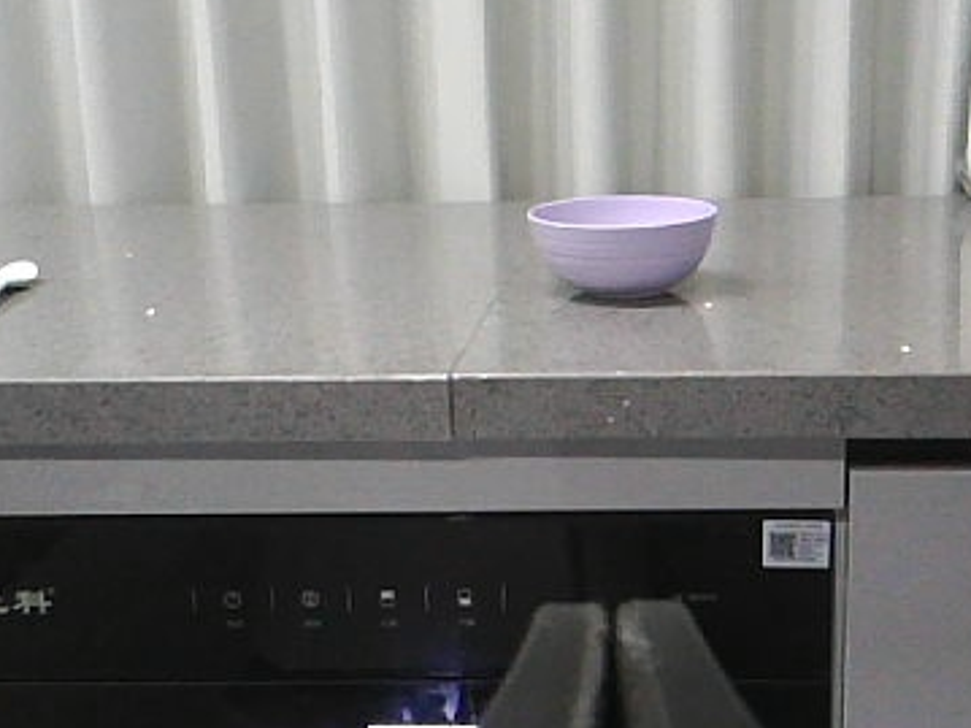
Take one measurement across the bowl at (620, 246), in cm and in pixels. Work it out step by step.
True size: about 11.2 cm
Endpoints: (539, 246), (707, 246)
Size in the image = 707 - 539 = 168 px
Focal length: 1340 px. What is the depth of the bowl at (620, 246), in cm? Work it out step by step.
Distance = focal length * true size / size in the image = 1340 * 11.2 / 168 = 89.3 cm
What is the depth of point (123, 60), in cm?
136.1
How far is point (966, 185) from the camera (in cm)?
130.0
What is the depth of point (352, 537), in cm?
79.2
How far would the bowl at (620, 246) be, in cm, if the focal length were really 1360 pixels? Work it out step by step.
Distance = focal length * true size / size in the image = 1360 * 11.2 / 168 = 90.7 cm
